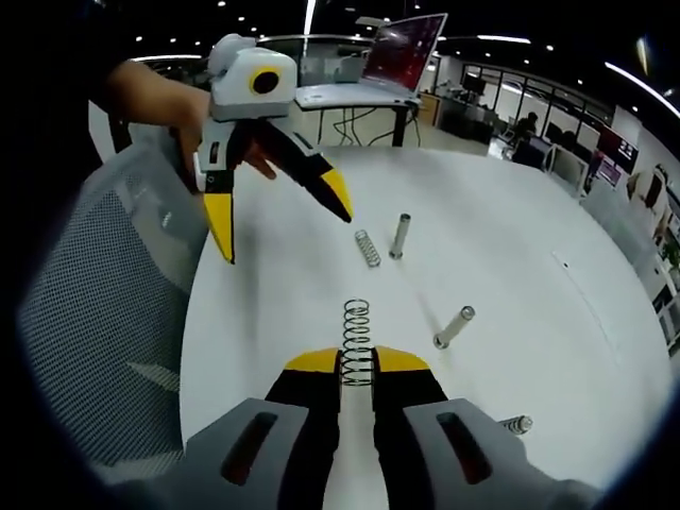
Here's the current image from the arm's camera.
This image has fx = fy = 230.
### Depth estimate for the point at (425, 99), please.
Approximately 3981 millimetres

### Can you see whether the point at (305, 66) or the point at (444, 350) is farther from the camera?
The point at (305, 66)

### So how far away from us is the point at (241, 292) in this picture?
Approximately 219 millimetres

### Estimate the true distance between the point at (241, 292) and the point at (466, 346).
Approximately 238 millimetres

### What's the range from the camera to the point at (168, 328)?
Approximately 177 millimetres

